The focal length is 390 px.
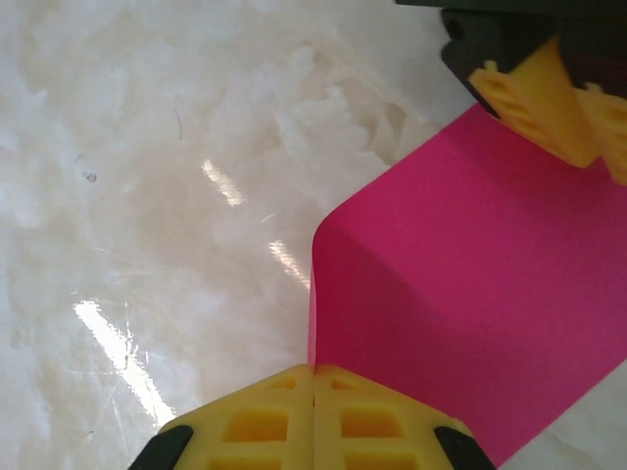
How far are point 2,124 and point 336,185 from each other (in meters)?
0.139

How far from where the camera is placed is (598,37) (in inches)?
2.69

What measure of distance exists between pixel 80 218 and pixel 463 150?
0.146m

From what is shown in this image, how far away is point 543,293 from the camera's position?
128 mm

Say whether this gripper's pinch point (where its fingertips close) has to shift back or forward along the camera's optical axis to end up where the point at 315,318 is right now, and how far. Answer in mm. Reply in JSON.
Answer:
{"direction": "forward", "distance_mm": 40}

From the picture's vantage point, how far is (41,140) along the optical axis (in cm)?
15.3

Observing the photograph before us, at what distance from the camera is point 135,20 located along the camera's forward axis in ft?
0.527

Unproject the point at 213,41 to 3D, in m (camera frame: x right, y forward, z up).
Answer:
(-0.041, 0.156, 0.081)

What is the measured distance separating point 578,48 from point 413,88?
7.8 cm

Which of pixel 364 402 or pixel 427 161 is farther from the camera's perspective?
pixel 427 161

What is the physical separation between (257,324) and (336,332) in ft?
0.091

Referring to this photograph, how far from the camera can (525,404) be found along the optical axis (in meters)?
0.124

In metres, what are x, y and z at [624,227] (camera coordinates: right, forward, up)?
(0.105, 0.129, 0.004)

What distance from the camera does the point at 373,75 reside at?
149 mm

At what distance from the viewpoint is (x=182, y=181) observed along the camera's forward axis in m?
0.146

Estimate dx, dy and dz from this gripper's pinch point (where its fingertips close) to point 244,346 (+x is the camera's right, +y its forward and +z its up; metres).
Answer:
(-0.025, 0.040, -0.002)

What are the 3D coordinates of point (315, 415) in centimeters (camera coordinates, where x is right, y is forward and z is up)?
(0.0, 6.7, -3.1)

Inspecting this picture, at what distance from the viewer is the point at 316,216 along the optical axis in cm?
14.0

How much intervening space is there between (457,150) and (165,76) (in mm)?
118

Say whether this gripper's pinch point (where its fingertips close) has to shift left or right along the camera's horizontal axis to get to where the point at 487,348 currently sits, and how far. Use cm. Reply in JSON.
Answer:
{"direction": "right", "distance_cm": 5.7}

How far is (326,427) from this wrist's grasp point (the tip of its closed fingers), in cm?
3.1

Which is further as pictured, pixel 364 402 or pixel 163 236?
pixel 163 236

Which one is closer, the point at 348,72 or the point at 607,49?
the point at 607,49

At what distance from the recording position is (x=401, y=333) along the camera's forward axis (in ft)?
0.426

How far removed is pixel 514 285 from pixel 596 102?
0.213ft
